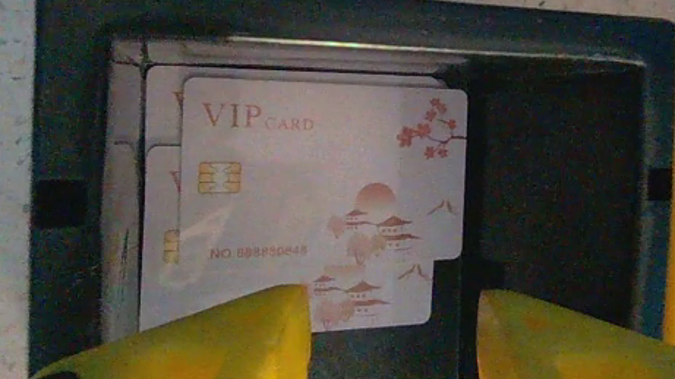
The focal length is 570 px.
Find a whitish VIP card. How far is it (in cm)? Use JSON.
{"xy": [305, 173], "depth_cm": 16.6}
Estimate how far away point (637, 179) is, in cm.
11.9
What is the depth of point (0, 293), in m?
0.149
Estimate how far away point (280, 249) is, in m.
0.164
